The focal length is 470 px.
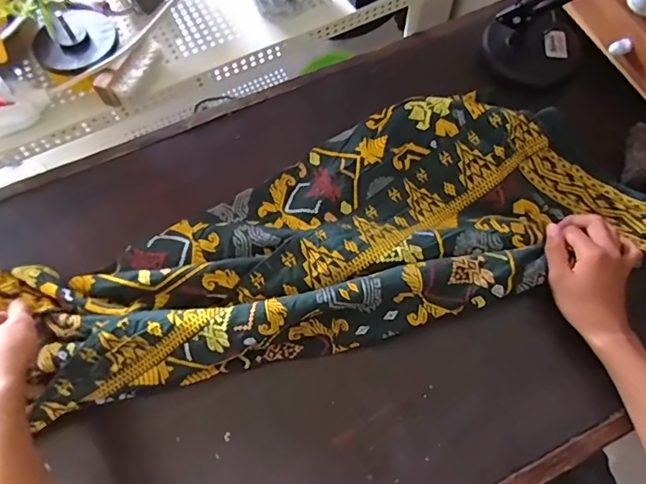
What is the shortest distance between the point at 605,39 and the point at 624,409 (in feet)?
1.612

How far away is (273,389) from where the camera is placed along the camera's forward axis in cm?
52.2

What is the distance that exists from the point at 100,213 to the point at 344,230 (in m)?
0.323

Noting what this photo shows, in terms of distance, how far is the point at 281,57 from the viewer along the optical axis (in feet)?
3.475

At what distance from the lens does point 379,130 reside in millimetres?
598

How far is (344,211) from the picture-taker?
586mm

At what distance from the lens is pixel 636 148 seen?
1.965 ft

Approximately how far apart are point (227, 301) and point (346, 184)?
0.203 m

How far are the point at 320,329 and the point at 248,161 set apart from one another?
0.880ft

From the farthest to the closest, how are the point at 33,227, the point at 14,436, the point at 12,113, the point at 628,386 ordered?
the point at 33,227 > the point at 12,113 > the point at 628,386 > the point at 14,436

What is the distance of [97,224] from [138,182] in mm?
76

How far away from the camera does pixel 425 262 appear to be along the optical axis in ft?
1.708

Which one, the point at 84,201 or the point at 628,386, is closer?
the point at 628,386

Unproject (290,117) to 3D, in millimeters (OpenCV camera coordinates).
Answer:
(-46, -177, 664)

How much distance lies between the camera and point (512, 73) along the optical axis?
66.8 centimetres

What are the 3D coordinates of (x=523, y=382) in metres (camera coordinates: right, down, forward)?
(0.225, 0.157, 0.514)

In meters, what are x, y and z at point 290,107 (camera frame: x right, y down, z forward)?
(-0.046, -0.190, 0.661)

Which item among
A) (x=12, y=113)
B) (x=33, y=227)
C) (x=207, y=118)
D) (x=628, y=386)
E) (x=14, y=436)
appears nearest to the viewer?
(x=14, y=436)

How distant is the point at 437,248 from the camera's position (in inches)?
21.09

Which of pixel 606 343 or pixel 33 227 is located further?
pixel 33 227

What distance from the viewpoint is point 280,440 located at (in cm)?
50.6

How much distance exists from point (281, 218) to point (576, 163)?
1.276 ft

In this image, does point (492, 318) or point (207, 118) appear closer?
point (492, 318)
